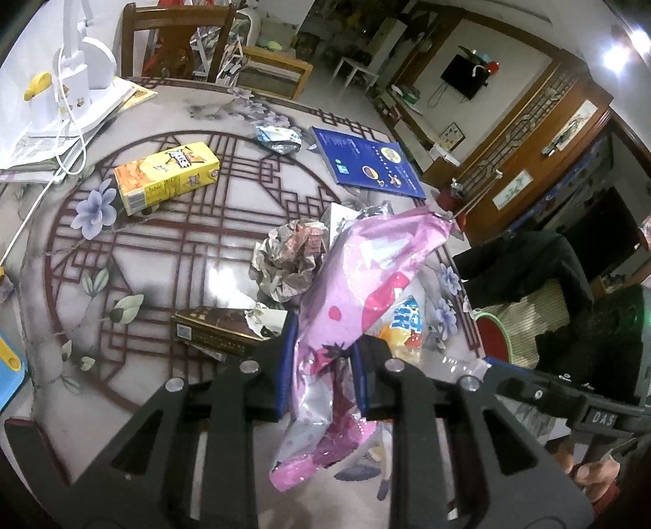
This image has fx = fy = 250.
The estimated depth of pixel (141,250) from the camera is 9 inches.
Comparing pixel (293,137) with pixel (451,238), the nearer to the camera is pixel (293,137).
The z-distance from the camera to pixel (149,123) is 12 inches.
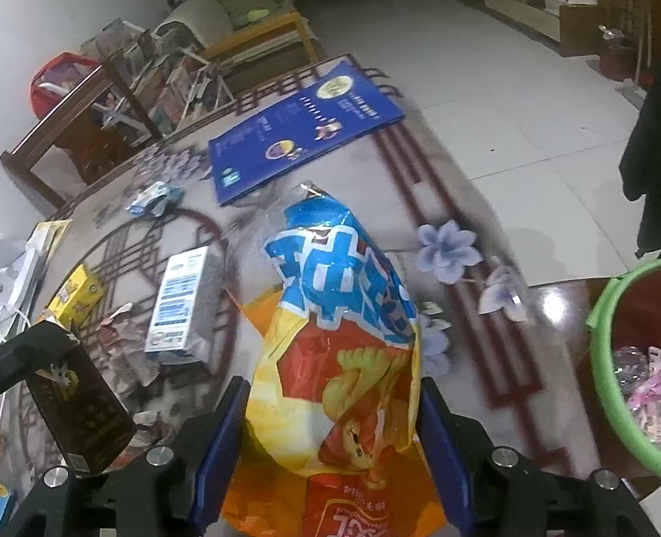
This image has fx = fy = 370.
The estimated depth of pixel (442,231) from the camera is 12 inches.
Comparing pixel (237,200) with pixel (192,28), the nearer to the camera is pixel (237,200).
The z-distance from the camera to pixel (591,186) is 44 inches.
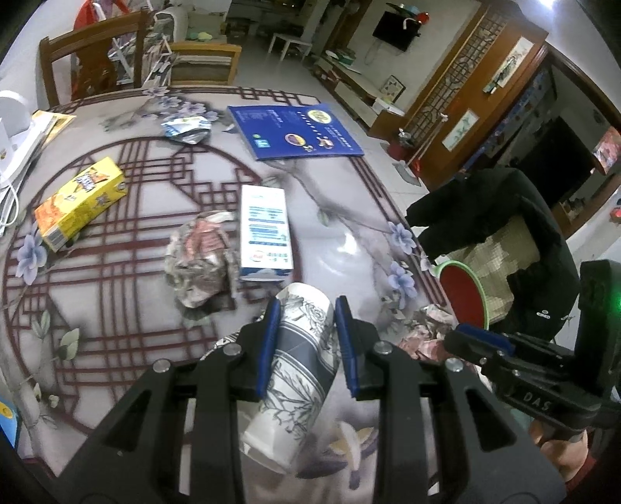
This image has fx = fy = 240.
The estimated depth of pixel (429,159) from the camera is 84 inches.
Comparing pixel (470,83) with pixel (323,422), the nearer to the camera is pixel (323,422).
The z-distance from the camera to pixel (439,151) is 79 inches.
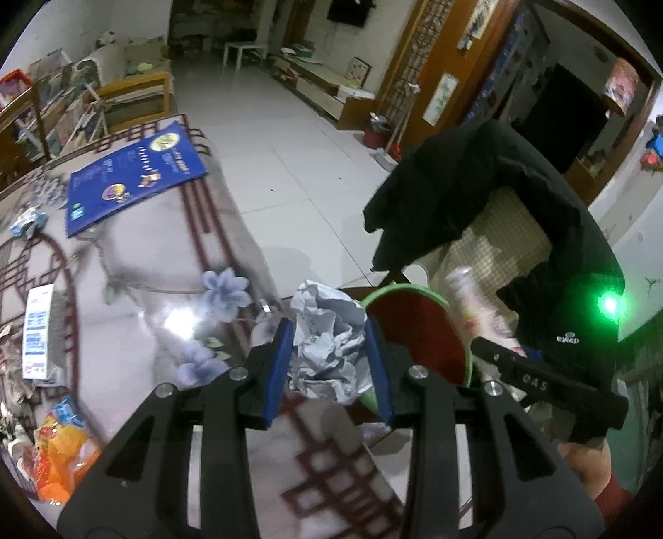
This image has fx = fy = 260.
The estimated depth of pixel (291,222) from the camera is 54 inches.
Comparing pixel (351,83) with pixel (520,236), the nearer to the camera is pixel (520,236).
The z-distance from the camera to pixel (344,54) is 88 inches.
